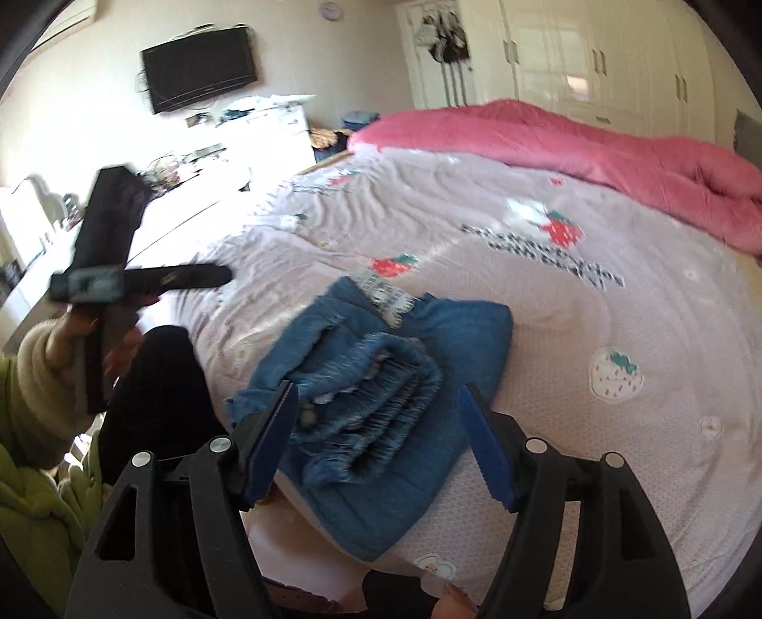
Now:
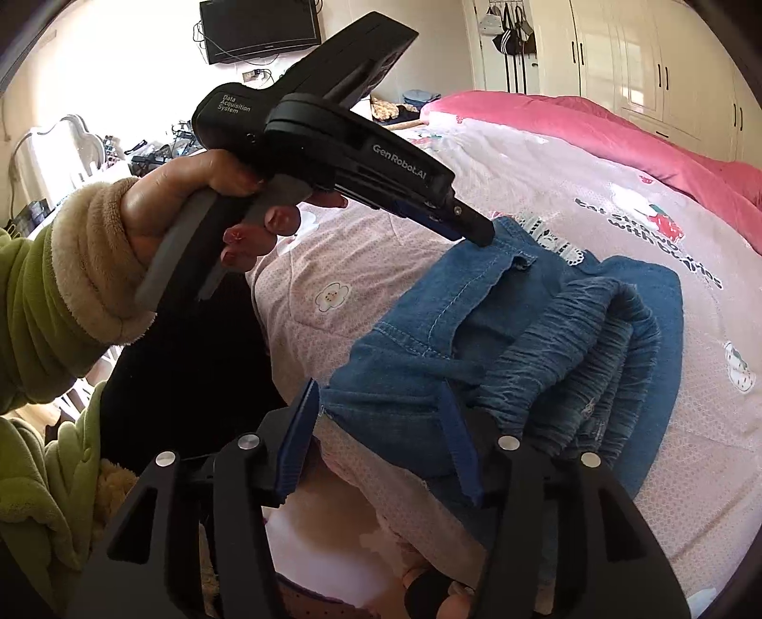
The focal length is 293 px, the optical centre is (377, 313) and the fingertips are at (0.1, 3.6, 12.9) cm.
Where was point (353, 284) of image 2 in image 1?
[253, 344]
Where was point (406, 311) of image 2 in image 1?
[265, 371]
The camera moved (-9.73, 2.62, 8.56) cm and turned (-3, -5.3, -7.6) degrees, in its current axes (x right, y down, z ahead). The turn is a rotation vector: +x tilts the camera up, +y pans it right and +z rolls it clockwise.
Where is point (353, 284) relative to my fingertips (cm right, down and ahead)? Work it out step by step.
Same point in image 1: (253, 344)
Lens distortion: too large to triangulate
Depth ≈ 25.2 cm
Right of the camera = (x − centre x) × depth / focal length = (353 − 377) × 25.2 / 293 = -2.1 cm
Down from the camera = (y − centre y) × depth / focal length = (284 − 313) × 25.2 / 293 = -2.5 cm
From the fingertips = (right, down, depth) − fingertips = (-2.1, -2.5, 25.2) − (0.1, 3.6, 12.9) = (-2.2, -6.1, 12.3) cm
Is that point where the fingertips would close? no
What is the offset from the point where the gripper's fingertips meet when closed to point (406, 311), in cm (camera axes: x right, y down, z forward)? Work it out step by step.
Same point in image 1: (265, 371)
Lens distortion: too large to triangulate
Depth ≈ 16.5 cm
Right of the camera = (x − centre x) × depth / focal length = (406 − 377) × 16.5 / 293 = 1.6 cm
Down from the camera = (y − centre y) × depth / focal length = (311 − 313) × 16.5 / 293 = -0.1 cm
From the fingertips = (right, down, depth) − fingertips = (1.6, -0.1, 16.5) − (0.1, 3.6, 12.9) = (1.5, -3.7, 3.6) cm
Is that point where the fingertips would close? no
